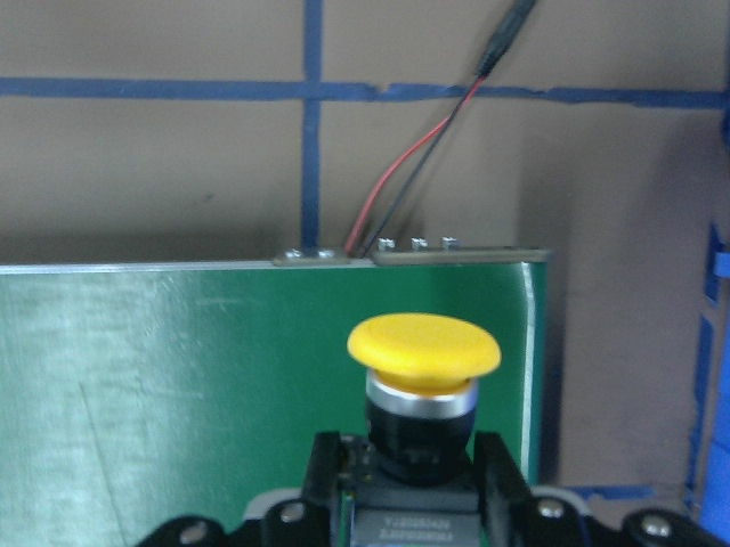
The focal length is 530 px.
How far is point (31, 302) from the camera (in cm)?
22.7
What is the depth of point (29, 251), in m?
0.291
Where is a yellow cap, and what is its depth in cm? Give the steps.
Location: (427, 353)
Edges: (350, 353), (500, 353)
Size in the image = 500 - 350 = 150 px
Real size ≈ 4.3 cm
Distance = focal length * real size / size in the image = 530 * 4.3 / 150 = 15.2 cm
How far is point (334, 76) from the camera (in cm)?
28.8
